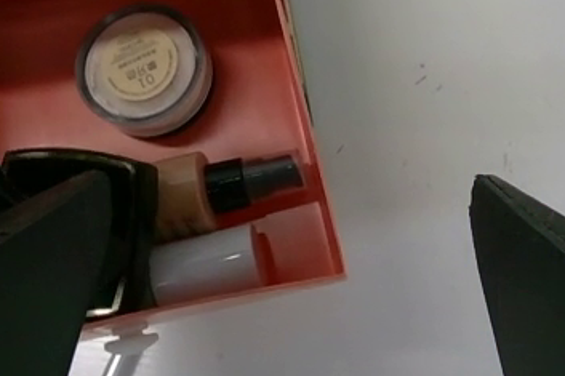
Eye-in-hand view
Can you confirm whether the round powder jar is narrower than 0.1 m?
Yes
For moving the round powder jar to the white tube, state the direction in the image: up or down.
Down
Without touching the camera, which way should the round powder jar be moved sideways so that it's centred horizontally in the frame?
Right
